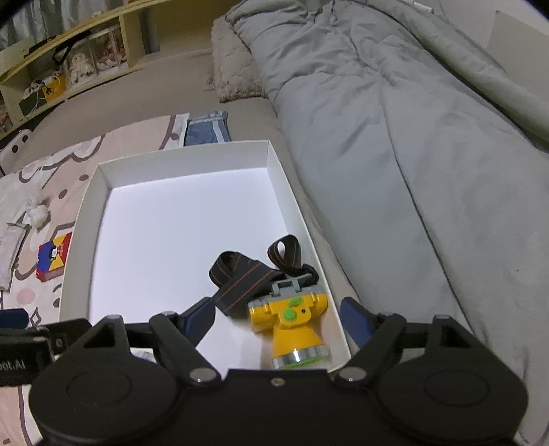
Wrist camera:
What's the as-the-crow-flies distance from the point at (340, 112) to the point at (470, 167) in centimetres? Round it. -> 20
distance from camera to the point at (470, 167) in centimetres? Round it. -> 19
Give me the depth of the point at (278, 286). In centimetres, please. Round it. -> 22
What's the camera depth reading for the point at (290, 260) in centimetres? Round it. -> 26
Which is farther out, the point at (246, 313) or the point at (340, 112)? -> point at (340, 112)
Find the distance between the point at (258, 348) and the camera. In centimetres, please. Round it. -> 23
